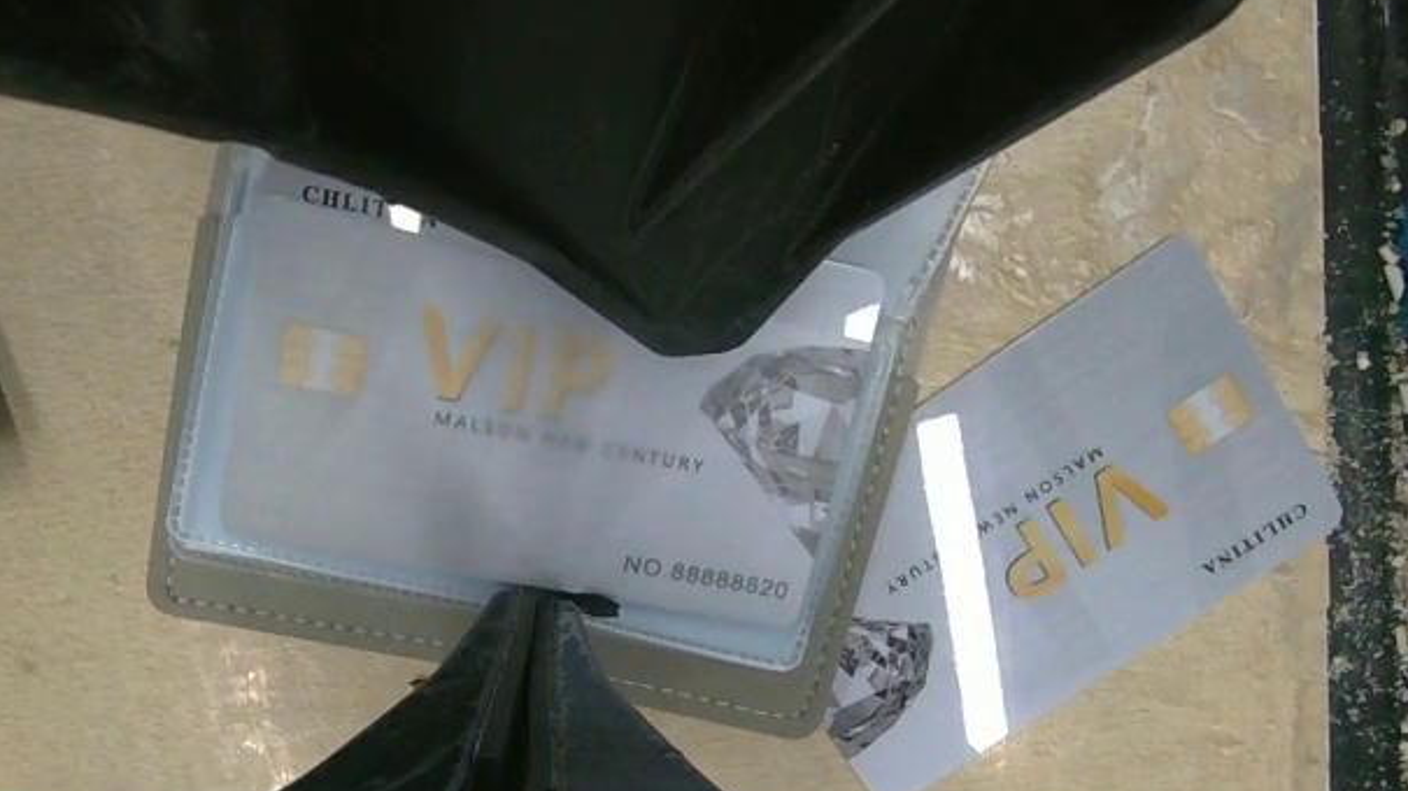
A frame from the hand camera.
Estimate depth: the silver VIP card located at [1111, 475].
~15.3 centimetres
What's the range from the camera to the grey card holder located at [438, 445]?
~14.2 centimetres
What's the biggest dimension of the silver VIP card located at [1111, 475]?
~7.5 centimetres
